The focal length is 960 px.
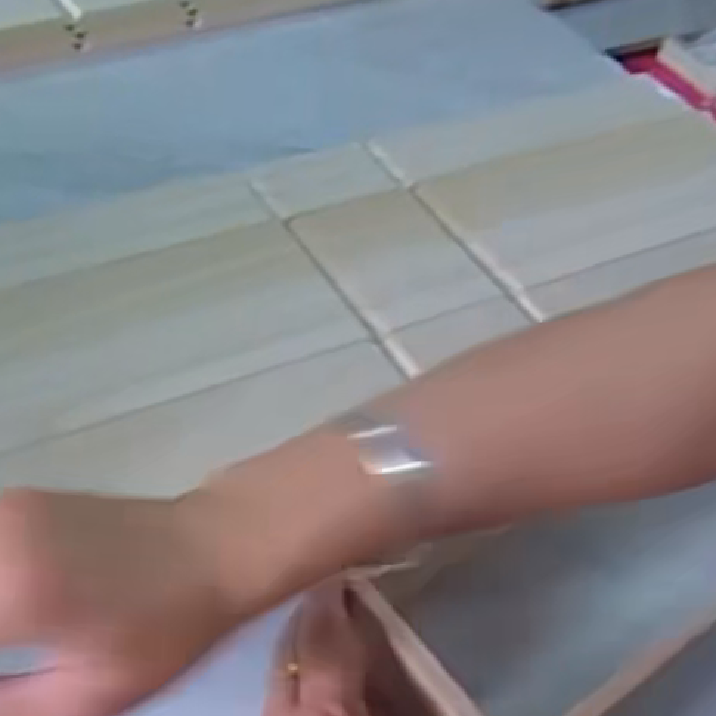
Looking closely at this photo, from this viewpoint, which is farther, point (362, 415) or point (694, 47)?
point (694, 47)

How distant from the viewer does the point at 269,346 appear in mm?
547

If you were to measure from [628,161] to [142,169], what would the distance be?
1.165 ft

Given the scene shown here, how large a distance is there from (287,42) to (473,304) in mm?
319

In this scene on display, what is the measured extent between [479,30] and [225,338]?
43.4cm

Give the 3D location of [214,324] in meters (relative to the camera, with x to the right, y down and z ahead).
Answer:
(-0.084, -0.020, 0.550)

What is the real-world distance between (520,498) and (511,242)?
32.5cm

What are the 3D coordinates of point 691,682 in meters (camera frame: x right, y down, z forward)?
(0.148, 0.149, 0.469)

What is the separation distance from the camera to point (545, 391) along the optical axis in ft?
1.12

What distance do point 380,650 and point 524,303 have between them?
0.28m

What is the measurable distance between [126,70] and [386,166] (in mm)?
216

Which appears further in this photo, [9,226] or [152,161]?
[152,161]

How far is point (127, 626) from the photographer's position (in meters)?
0.29

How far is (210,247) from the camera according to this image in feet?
1.96

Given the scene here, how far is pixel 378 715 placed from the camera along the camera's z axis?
1.359 ft

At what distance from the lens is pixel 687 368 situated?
347 millimetres

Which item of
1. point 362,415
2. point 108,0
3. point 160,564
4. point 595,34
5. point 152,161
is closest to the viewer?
point 160,564

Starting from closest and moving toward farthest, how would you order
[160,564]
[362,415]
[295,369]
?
[160,564], [362,415], [295,369]

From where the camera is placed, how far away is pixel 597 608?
19.32 inches

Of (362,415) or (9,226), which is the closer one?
(362,415)

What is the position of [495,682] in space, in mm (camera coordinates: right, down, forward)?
(59, 147, 447)

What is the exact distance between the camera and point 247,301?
0.57 meters

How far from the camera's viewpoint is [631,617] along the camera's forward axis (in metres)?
0.49
